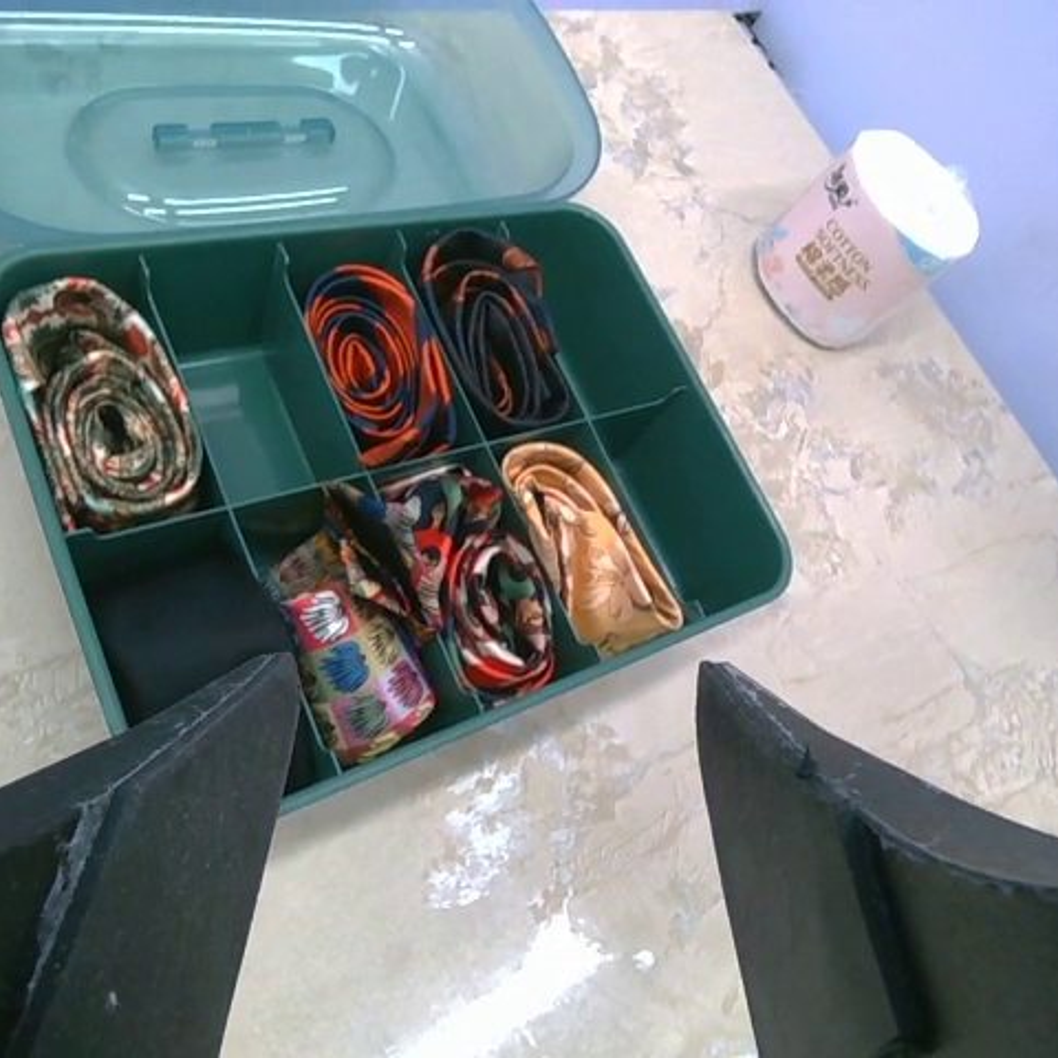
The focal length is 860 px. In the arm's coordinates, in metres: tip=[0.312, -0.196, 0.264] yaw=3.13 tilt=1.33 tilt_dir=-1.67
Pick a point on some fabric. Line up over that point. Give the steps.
Fabric: at (98, 380)
Where the gripper would land: (292, 853)
Gap right in the image ≈ -0.109 m
Gap up in the image ≈ 0.172 m
Image right, in the arm's axes = (cos(yaw), sin(yaw)) = (cos(3.13), sin(3.13)) = (-1.000, 0.012)
Image up, in the arm's axes = (-sin(yaw), cos(yaw)) = (-0.012, -1.000)
Move = gap right · image right + gap up · image up = -0.109 · (-1.000, 0.012) + 0.172 · (-0.012, -1.000) = (0.107, -0.173) m
Target = tip + move = (0.312, -0.196) + (0.107, -0.173) = (0.419, -0.369) m
Length of the move = √(0.107² + (-0.173)²) = 0.203 m
Lined up already (within 0.02 m)? 0.203 ≥ 0.02, so no
